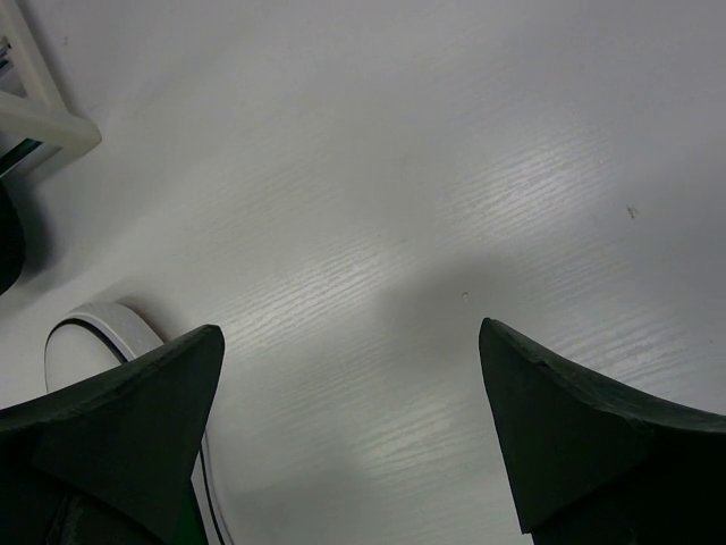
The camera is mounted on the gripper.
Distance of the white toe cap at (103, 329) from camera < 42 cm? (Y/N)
Y

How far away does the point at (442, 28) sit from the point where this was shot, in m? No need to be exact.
0.24 m

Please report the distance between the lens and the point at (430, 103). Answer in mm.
240 mm

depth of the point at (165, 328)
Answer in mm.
287 mm

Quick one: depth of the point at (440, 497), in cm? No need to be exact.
25 cm

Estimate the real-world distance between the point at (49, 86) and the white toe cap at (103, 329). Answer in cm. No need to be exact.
16 cm

